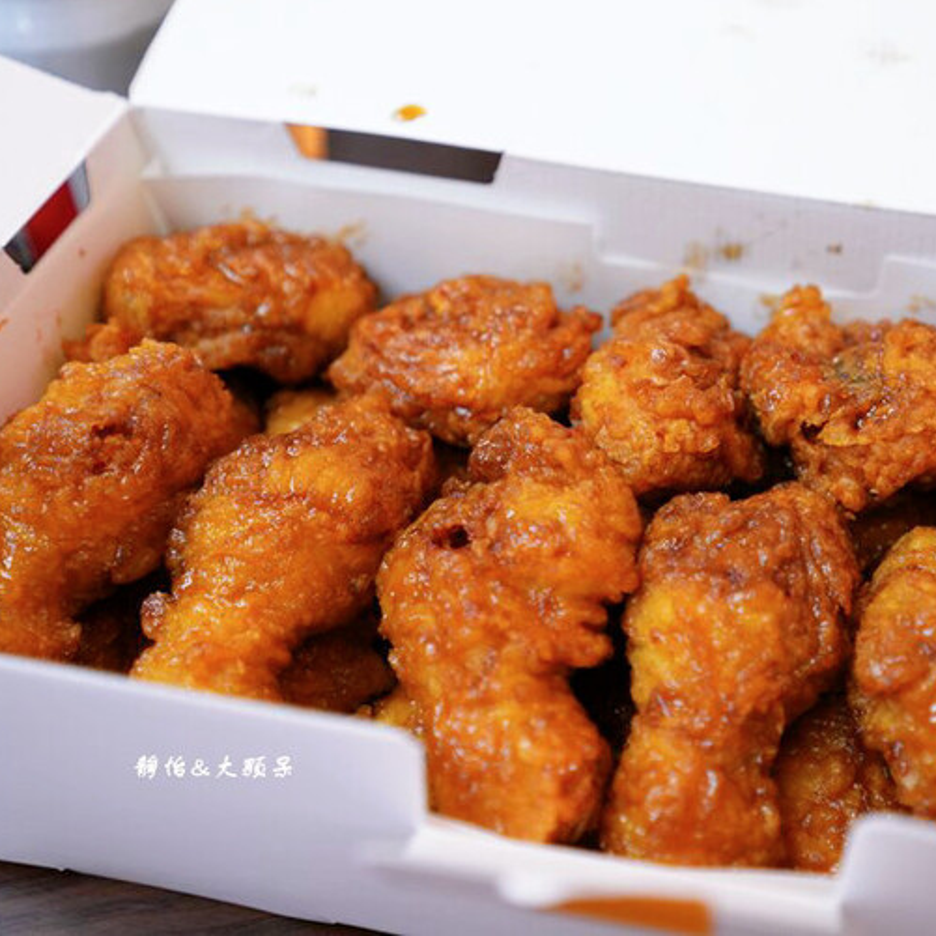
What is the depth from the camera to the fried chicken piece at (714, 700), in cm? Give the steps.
Opposite edges: (765, 490), (688, 866)
True span across the view ≈ 7.5 cm
Span in pixels = √((765 − 688)² + (866 − 490)²) = 384 px
Focal length ≈ 1230 px
Distance = focal length × true span / span in pixels = 1230 × 7.5 / 384 = 24.0 cm
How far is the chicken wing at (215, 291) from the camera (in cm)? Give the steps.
Opposite edges: (107, 268), (375, 309)
True span across the view ≈ 6.8 cm
Span in pixels = √((375 − 107)² + (309 − 268)²) = 271 px
Distance = focal length × true span / span in pixels = 1230 × 6.8 / 271 = 30.9 cm
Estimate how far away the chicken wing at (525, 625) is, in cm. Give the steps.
Opposite edges: (528, 409), (474, 825)
True span across the view ≈ 8.4 cm
Span in pixels = √((528 − 474)² + (825 − 409)²) = 419 px
Distance = focal length × true span / span in pixels = 1230 × 8.4 / 419 = 24.7 cm
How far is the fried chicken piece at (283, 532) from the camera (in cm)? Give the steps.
Opposite edges: (367, 397), (207, 692)
True span across the view ≈ 7.0 cm
Span in pixels = √((367 − 207)² + (692 − 397)²) = 336 px
Distance = focal length × true span / span in pixels = 1230 × 7.0 / 336 = 25.6 cm
